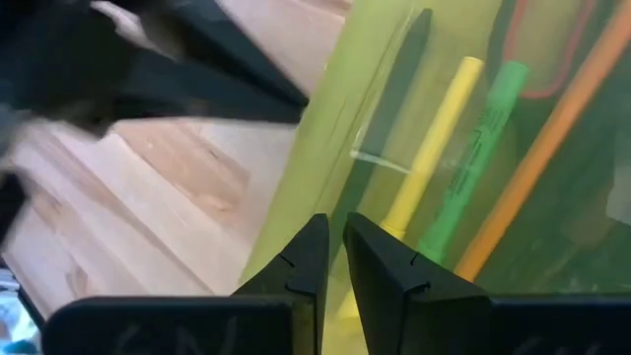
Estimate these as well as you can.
1. Guess how far the red scissors handle near [552, 90] is from the lens. Use mm. Roughly is fine.
The distance from the camera to the red scissors handle near [552, 90] comes out to 95 mm.
2. I want to know how far the green marker near [483, 148] is from the camera. Use mm. Roughly is fine.
The green marker near [483, 148] is at a depth of 104 mm.
3. At what distance from the camera does the orange pencil near [552, 129] appear (mm)? Roughly is fine.
Relative to the camera, the orange pencil near [552, 129] sits at a depth of 97 mm.
